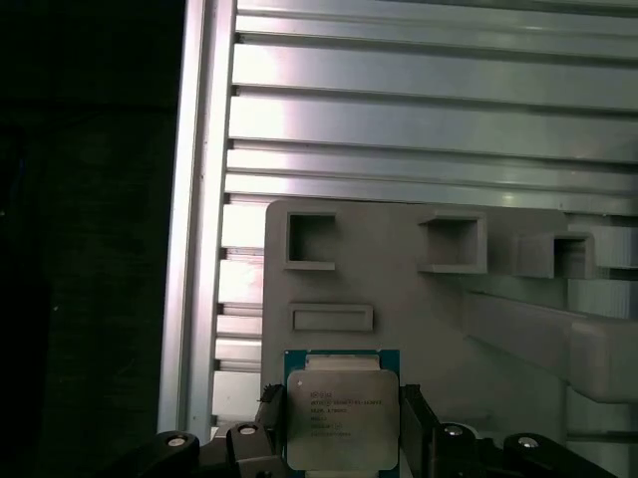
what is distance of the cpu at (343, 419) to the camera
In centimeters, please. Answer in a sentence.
The cpu at (343, 419) sits 14.9 centimeters from the camera.
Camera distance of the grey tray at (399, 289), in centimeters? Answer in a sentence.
Along the camera's viewing axis, the grey tray at (399, 289) is 27.8 centimeters out.
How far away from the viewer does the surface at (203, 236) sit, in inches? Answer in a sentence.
The surface at (203, 236) appears at a camera distance of 11.2 inches.
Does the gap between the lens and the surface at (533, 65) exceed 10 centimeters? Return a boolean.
True
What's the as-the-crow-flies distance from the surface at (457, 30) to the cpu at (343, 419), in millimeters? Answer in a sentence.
The Euclidean distance from the surface at (457, 30) to the cpu at (343, 419) measures 283 millimeters.
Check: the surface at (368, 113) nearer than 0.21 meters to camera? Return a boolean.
False
